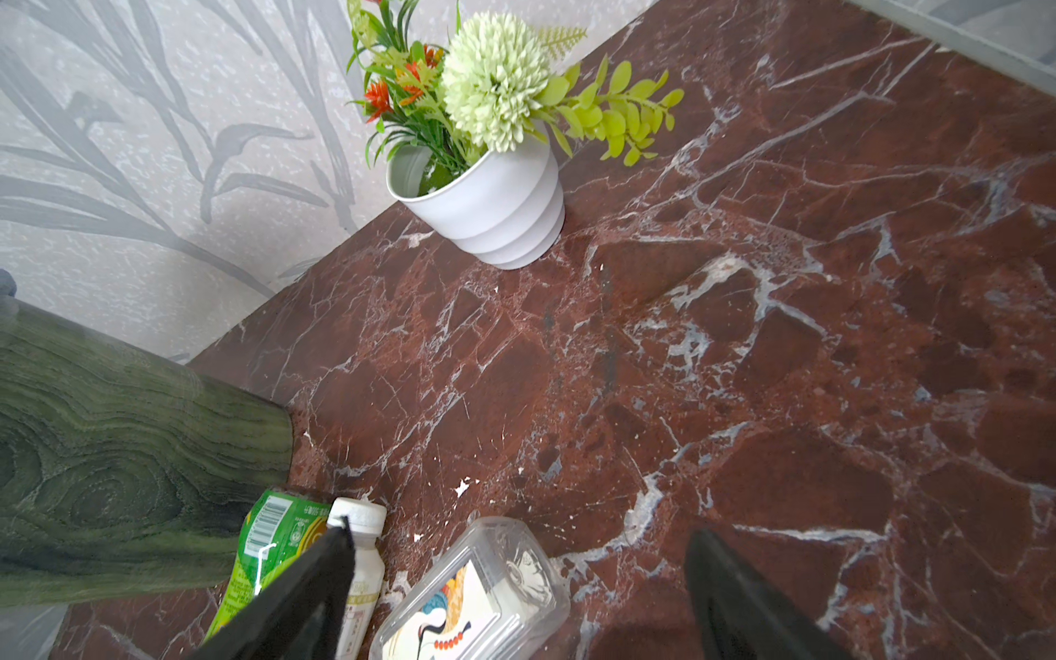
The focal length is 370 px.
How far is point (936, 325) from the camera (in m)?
0.183
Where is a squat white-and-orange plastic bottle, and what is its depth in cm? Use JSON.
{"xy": [364, 514], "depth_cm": 27.4}
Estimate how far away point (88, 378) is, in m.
0.293
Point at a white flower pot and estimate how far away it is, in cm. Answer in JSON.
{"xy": [496, 209], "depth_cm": 27.1}
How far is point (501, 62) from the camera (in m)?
0.194
